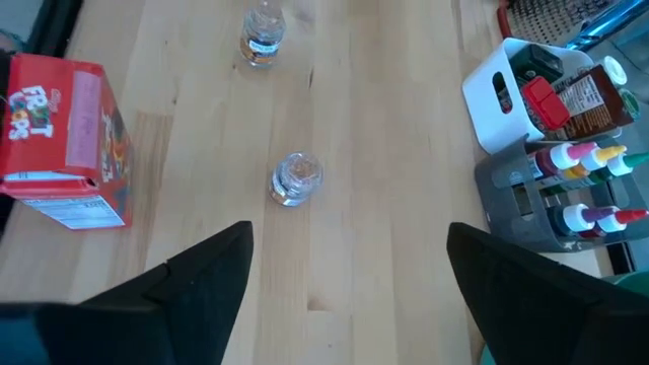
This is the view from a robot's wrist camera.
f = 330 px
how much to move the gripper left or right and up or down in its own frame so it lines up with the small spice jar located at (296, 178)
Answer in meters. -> left 0.033 meters / down 0.041 meters
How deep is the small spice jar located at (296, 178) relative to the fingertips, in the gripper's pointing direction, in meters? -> 0.168 meters
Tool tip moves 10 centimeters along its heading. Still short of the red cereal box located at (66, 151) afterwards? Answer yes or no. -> no
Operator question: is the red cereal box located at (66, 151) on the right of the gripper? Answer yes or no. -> no
